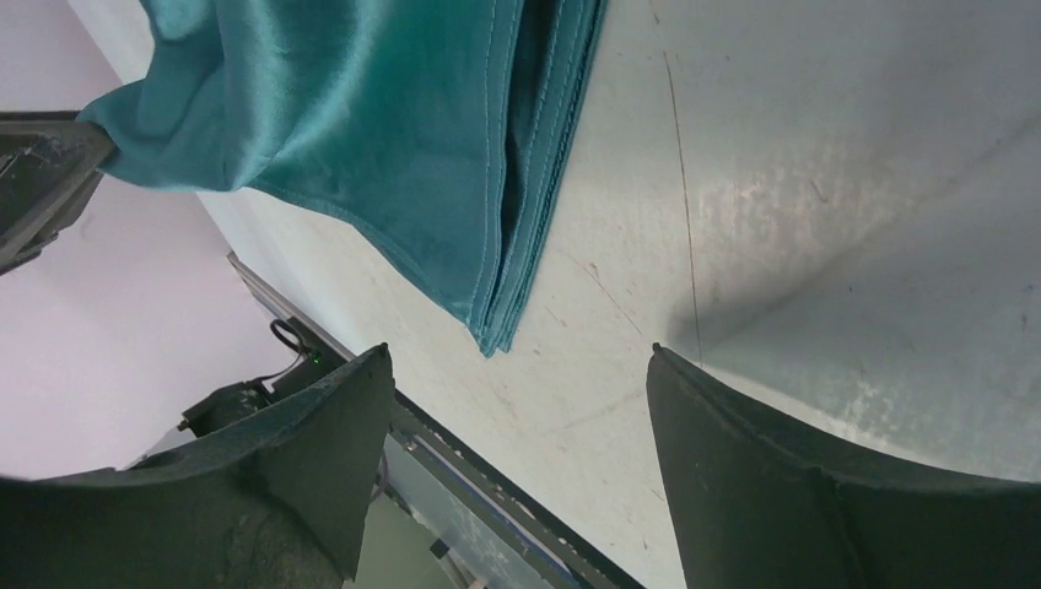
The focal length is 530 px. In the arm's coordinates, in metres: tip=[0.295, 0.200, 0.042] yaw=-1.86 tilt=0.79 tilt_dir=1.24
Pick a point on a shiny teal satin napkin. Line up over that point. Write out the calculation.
Shiny teal satin napkin: at (384, 109)
Where the gripper would land: (592, 294)
Gap right in the picture ~ -0.088 m
Gap up in the picture ~ 0.029 m
Picture right, in the arm's axes = (cos(yaw), sin(yaw)) = (cos(-1.86), sin(-1.86)) = (-0.285, -0.958)
Picture up, in the arm's axes = (-sin(yaw), cos(yaw)) = (0.958, -0.285)
Move = gap right * picture right + gap up * picture up = -0.088 * (-0.285, -0.958) + 0.029 * (0.958, -0.285) = (0.053, 0.076) m
New position = tip + move = (0.295, 0.200) + (0.053, 0.076) = (0.348, 0.276) m
Length of the move = sqrt(0.053**2 + 0.076**2) = 0.093 m
Lined up to begin with (within 0.02 m)? 0.093 >= 0.02, so no
